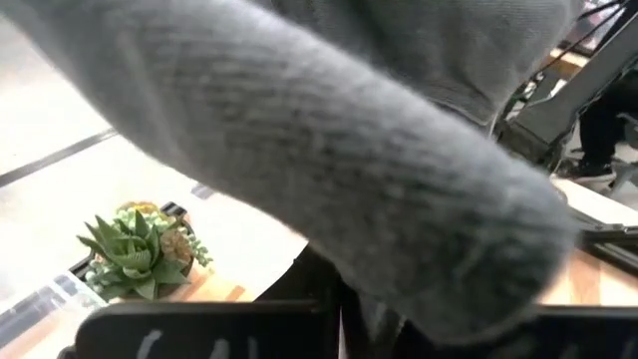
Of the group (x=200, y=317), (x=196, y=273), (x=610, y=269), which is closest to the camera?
(x=200, y=317)

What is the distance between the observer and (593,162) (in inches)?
81.68

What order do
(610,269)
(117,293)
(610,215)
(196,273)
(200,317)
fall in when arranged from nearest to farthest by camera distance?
1. (200,317)
2. (117,293)
3. (196,273)
4. (610,269)
5. (610,215)

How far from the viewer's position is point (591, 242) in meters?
0.524

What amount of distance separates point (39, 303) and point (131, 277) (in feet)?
0.403

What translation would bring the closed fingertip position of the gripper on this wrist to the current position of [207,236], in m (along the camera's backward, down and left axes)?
(-0.329, 0.055, 0.164)

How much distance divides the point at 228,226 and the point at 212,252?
0.046m

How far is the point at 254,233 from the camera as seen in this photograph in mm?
454

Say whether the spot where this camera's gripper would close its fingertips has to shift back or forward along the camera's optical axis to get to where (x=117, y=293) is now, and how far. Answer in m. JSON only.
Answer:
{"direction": "forward", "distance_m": 0.181}

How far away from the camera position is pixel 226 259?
418mm

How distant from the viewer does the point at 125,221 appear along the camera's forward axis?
307 millimetres

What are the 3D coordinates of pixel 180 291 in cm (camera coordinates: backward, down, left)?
(-38.0, 13.0, 16.6)

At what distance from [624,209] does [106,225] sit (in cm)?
85.0

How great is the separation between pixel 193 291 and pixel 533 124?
1.718ft

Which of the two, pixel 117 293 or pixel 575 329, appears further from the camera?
pixel 117 293

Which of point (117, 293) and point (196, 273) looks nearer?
point (117, 293)

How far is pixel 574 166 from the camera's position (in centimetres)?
215.5

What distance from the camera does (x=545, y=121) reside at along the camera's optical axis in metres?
0.469

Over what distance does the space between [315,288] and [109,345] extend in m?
0.035

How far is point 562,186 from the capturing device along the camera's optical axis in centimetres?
64.8

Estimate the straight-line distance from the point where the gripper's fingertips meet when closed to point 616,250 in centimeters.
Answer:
63.2

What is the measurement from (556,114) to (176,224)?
528mm

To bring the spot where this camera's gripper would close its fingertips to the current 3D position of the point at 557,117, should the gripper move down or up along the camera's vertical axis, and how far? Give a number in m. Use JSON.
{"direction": "up", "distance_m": 0.113}

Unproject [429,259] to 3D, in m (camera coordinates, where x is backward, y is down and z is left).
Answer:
(-0.048, 0.012, -0.016)

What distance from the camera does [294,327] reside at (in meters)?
0.035

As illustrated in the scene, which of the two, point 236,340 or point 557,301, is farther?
point 557,301

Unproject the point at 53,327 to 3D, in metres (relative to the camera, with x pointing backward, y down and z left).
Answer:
(-0.328, 0.149, 0.275)
